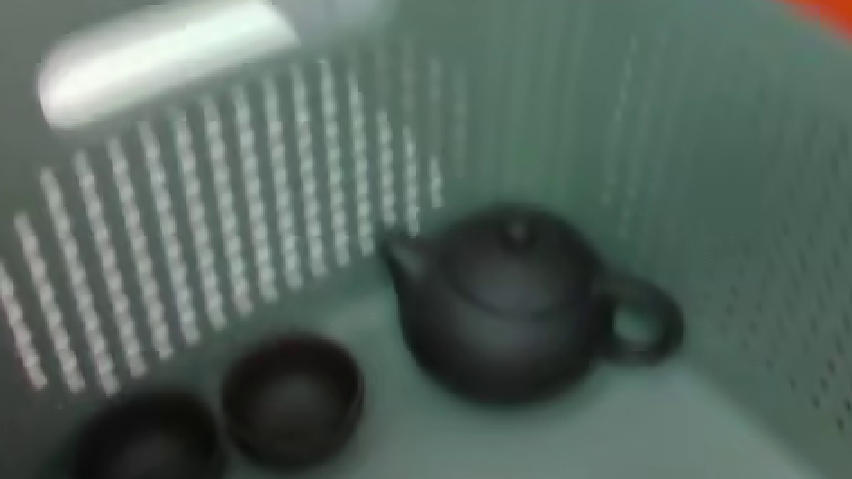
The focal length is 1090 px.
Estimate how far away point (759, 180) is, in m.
0.355
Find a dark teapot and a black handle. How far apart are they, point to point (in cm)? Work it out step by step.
Dark teapot: at (508, 303), depth ≈ 38.0 cm
Black handle: at (625, 290), depth ≈ 40.7 cm
Difference across the image ≈ 4.3 cm
Depth difference = 40.7 − 38.0 = 2.7 cm
Distance = √(difference across the image² + depth difference²) = √(4.3² + 2.7²) = 5.1 cm
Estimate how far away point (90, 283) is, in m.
0.342
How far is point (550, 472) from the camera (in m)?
0.384
